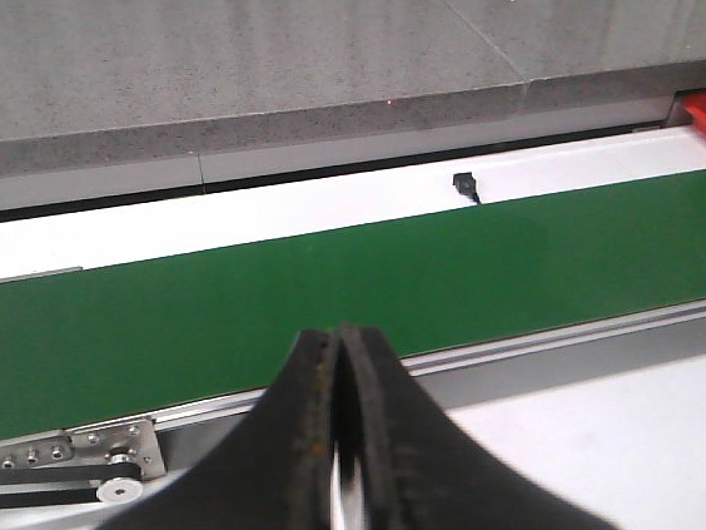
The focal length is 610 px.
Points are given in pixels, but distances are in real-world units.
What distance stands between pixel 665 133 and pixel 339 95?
1.389ft

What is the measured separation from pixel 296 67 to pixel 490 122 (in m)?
0.24

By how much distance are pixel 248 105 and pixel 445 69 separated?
0.23 metres

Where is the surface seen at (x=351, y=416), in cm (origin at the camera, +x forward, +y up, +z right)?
(10.0, -2.4, 0.0)

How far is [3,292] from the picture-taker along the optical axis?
47.5 cm

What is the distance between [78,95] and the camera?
66.0cm

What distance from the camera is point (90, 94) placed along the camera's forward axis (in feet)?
2.17

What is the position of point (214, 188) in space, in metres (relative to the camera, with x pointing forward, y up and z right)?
(0.694, 0.087, -0.158)

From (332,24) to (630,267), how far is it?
0.51 metres

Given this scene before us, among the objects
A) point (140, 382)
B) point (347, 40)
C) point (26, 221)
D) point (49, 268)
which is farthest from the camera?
point (347, 40)

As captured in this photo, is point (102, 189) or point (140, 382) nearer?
point (140, 382)

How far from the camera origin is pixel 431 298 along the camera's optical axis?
0.47 metres

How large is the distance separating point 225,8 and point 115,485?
68.6cm

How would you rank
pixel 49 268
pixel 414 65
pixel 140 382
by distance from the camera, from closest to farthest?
pixel 140 382
pixel 49 268
pixel 414 65

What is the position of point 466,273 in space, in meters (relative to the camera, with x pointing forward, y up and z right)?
(0.489, -0.007, 0.089)

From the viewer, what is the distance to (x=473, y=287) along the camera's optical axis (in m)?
0.48

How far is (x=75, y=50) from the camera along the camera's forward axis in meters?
0.75

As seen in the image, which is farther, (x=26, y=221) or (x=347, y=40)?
(x=347, y=40)

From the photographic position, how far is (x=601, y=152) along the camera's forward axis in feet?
2.45

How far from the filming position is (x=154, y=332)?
0.45 metres

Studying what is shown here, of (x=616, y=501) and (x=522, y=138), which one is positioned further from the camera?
(x=522, y=138)

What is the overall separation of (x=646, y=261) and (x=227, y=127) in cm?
41.4

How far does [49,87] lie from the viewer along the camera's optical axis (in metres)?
0.68
